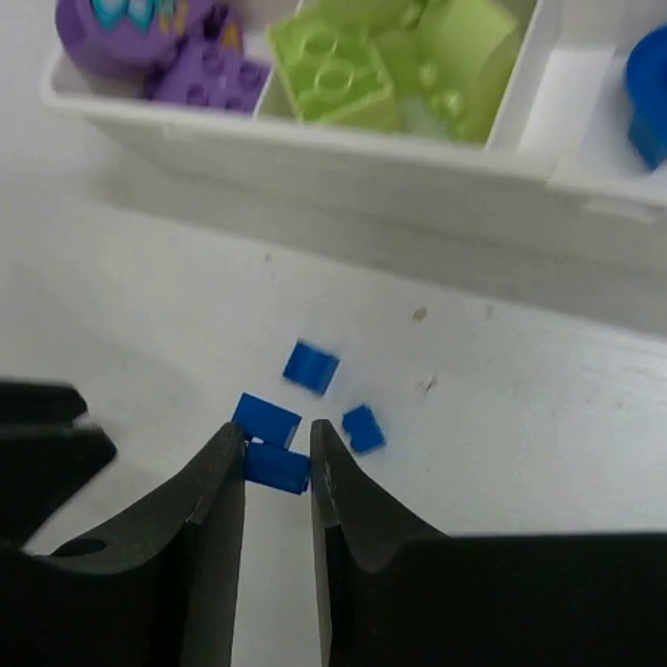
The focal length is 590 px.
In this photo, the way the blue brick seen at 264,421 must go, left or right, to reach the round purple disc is left.
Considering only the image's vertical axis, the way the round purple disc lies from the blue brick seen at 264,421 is up.
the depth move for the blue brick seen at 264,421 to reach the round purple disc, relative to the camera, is farther
